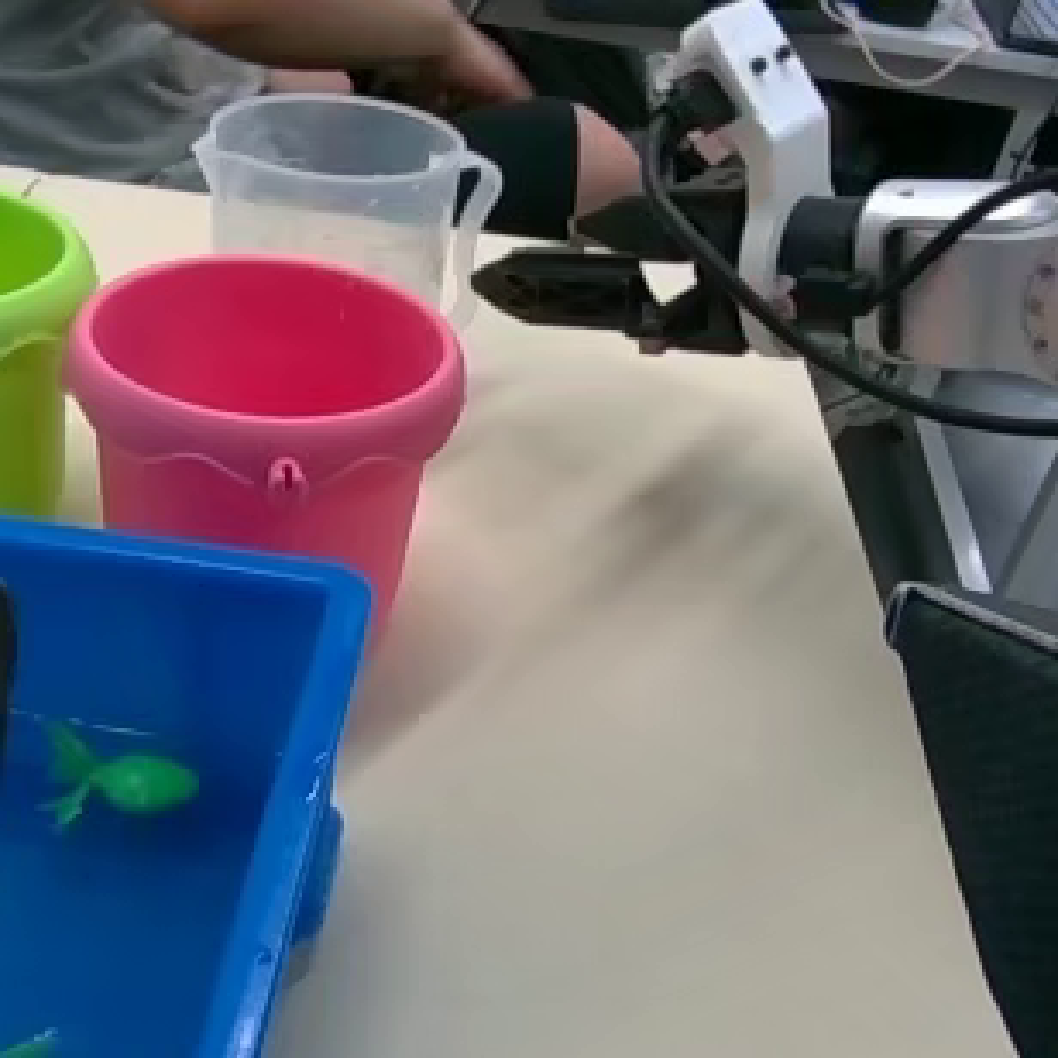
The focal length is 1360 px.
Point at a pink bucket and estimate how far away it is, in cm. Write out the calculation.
Position in the image: (262, 427)
Opposite edges: (70, 331), (420, 474)
Size in the image = √((420 - 70)² + (474 - 331)²) = 378 px
Actual size ≈ 10.4 cm
Distance = focal length · actual size / size in the image = 1360 · 10.4 / 378 = 37.4 cm
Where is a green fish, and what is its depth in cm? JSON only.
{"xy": [139, 781], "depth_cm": 33.4}
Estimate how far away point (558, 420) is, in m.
0.566
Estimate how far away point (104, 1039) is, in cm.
28.1
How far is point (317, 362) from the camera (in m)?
0.450
